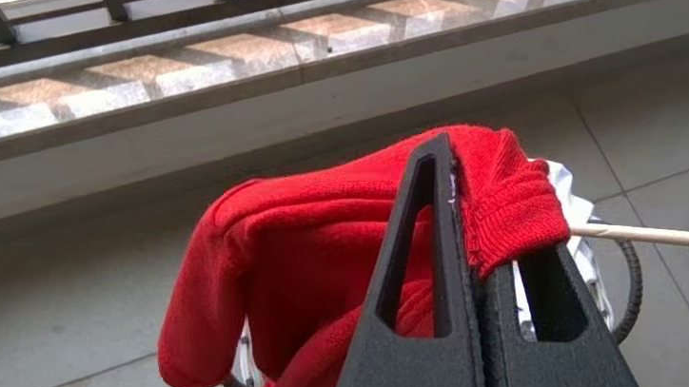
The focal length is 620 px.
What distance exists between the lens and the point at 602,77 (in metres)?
1.19

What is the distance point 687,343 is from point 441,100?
585 mm

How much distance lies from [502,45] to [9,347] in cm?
87.2

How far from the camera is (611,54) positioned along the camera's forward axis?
1.14 m

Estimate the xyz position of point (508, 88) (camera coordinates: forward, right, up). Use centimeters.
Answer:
(112.0, 30.6, 19.4)

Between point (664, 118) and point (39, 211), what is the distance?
3.653 ft

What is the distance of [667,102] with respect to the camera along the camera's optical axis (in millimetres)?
1174

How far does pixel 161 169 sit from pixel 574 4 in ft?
2.37

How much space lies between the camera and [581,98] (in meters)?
1.17

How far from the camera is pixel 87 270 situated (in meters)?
0.97

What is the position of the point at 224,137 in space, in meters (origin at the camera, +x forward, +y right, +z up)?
(0.970, -0.181, 0.086)

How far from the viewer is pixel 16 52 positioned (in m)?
0.80

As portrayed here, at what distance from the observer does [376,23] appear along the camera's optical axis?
938mm

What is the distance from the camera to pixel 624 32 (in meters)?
1.10

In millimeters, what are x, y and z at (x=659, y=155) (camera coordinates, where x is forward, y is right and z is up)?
(1118, 599, 72)

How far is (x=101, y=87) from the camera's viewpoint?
0.86 m

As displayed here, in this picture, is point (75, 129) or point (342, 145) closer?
point (75, 129)

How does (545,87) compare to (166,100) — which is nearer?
(166,100)

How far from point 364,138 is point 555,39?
1.246ft

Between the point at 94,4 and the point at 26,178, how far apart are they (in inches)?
10.50
